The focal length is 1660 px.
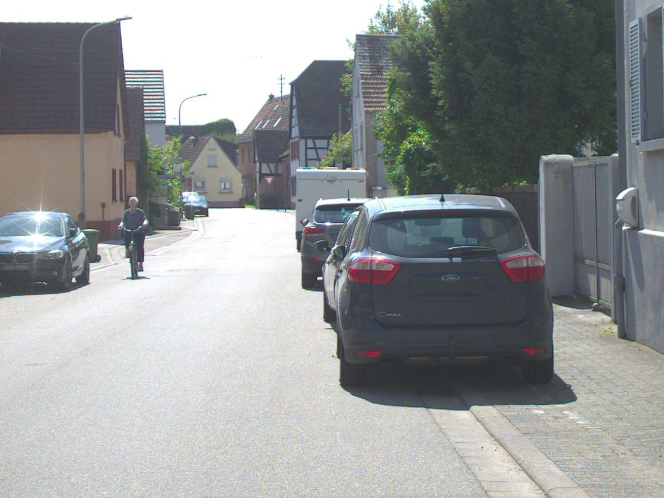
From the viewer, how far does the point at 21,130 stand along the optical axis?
66184mm

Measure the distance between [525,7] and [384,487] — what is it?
18.6 meters

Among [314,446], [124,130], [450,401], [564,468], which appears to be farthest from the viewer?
[124,130]

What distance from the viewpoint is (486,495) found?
8955mm

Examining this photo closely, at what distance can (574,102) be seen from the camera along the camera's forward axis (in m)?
26.2

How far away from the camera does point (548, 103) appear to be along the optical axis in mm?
26028

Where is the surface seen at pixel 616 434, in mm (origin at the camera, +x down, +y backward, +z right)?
(1201, -10865, 1851)

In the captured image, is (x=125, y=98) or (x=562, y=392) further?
(x=125, y=98)

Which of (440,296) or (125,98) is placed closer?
(440,296)

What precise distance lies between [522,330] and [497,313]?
9.6 inches

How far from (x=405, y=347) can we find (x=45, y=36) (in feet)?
189

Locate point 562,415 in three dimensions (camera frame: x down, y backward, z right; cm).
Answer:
(120, -1204, 167)

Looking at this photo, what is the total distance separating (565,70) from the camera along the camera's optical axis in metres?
25.7

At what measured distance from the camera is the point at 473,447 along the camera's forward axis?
35.0 feet

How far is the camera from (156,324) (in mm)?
20888

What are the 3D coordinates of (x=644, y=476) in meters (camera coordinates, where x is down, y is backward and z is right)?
(1.26, -9.30, 1.74)

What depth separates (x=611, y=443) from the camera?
10625mm

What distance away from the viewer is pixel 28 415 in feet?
38.8

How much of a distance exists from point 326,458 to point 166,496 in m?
1.61

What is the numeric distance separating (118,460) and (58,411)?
2.29 meters

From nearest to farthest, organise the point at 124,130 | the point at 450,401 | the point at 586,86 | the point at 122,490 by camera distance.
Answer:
the point at 122,490, the point at 450,401, the point at 586,86, the point at 124,130

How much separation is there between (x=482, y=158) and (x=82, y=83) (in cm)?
4273
